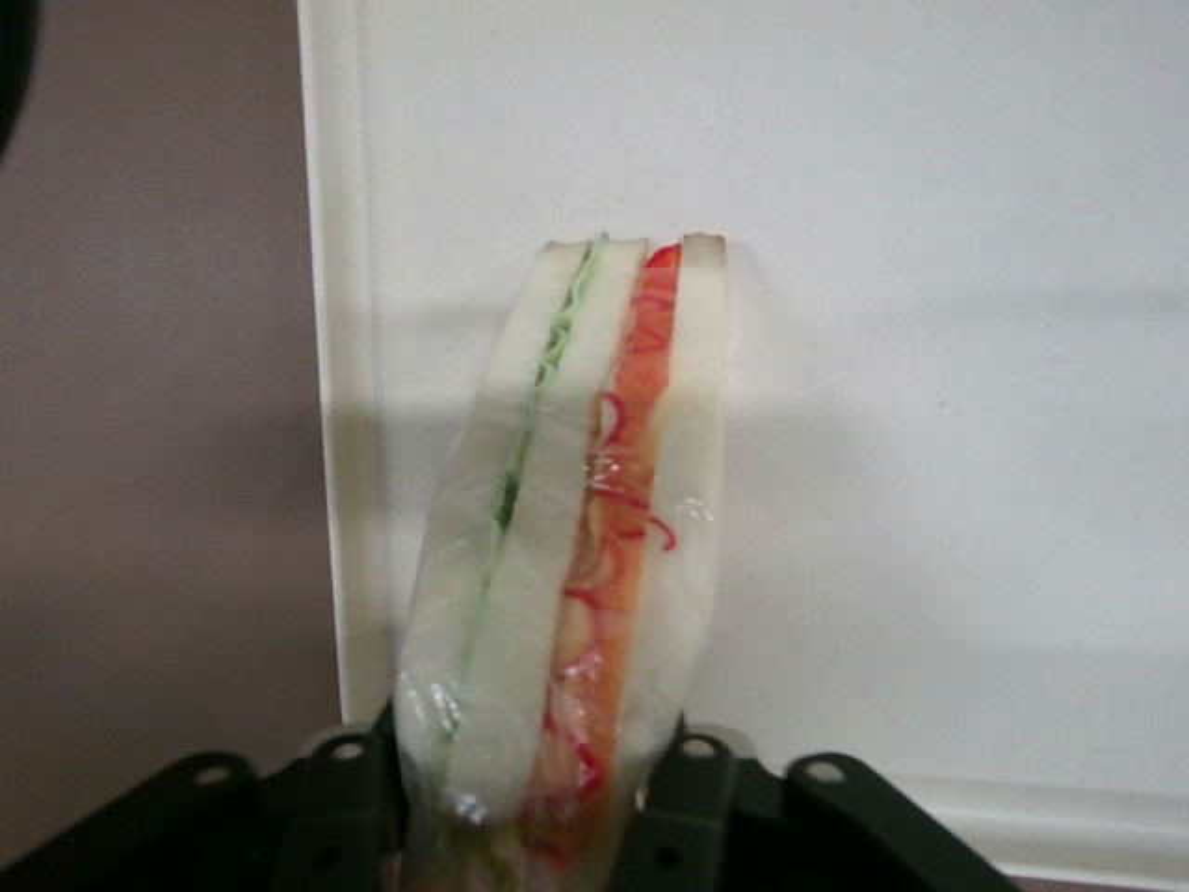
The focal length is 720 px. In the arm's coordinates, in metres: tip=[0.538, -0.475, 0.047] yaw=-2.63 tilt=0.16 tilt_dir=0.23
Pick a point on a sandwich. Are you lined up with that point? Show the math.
Sandwich: at (567, 558)
Spot straight below the gripper: (546, 686)
Error right in the picture ~ 0.011 m
Error up in the picture ~ 0.038 m
Picture right, in the arm's axes = (cos(yaw), sin(yaw)) = (cos(-2.63), sin(-2.63)) = (-0.872, -0.490)
Picture up, in the arm's axes = (-sin(yaw), cos(yaw)) = (0.490, -0.872)
Move = error right * picture right + error up * picture up = 0.011 * (-0.872, -0.490) + 0.038 * (0.490, -0.872) = (0.009, -0.039) m
Goal = tip + move = (0.538, -0.475) + (0.009, -0.039) = (0.547, -0.514) m
Distance to move = sqrt(0.009**2 + (-0.039)**2) = 0.040 m
Lined up (within 0.02 m)? 0.040 >= 0.02, so no
